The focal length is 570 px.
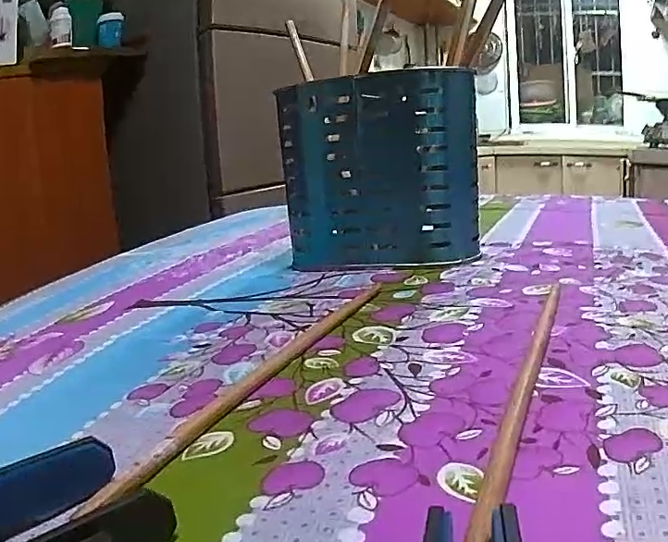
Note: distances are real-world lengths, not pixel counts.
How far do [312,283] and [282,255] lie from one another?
0.123 metres

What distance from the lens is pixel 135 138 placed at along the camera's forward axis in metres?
1.239

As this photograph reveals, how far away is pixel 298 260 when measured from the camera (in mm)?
441

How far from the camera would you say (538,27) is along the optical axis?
11.172 feet

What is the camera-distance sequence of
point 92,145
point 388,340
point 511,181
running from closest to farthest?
point 388,340
point 92,145
point 511,181

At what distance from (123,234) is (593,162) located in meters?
2.579

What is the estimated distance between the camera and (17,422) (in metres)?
0.237

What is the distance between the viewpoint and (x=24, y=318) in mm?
459

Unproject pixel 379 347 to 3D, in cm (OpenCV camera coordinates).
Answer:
(2.1, 3.4, 25.4)

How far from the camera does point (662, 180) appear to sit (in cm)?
152.4

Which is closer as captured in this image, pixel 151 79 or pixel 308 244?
pixel 308 244

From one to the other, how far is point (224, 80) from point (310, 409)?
3.373 ft

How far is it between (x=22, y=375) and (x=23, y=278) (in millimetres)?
804

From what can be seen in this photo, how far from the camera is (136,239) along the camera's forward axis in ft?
4.253

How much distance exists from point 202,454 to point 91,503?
0.043 meters

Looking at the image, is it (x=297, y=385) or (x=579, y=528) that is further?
(x=297, y=385)

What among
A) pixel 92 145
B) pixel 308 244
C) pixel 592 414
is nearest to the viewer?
pixel 592 414

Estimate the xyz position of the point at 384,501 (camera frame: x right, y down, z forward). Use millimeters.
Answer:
(12, 61, 142)

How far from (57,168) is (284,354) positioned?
1007 millimetres

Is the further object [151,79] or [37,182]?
[151,79]

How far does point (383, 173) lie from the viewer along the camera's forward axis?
390 mm

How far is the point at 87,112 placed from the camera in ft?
3.636

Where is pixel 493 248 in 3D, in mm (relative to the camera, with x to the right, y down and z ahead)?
(125, -20, 438)
